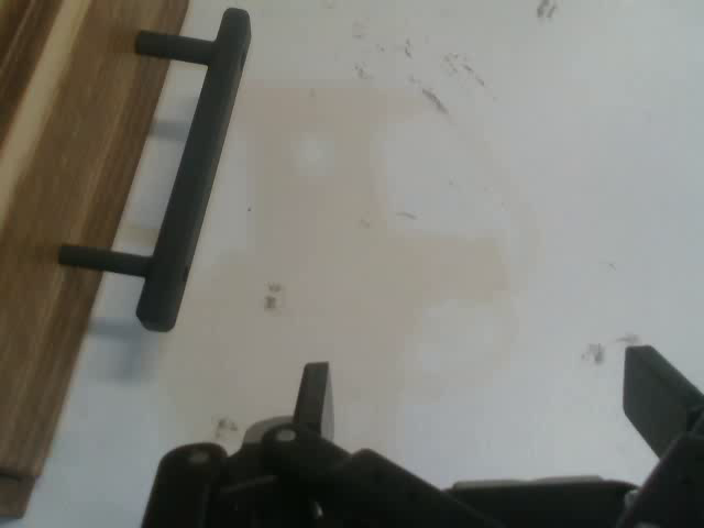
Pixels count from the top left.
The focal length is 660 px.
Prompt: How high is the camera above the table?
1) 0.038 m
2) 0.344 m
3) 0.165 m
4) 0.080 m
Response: 2

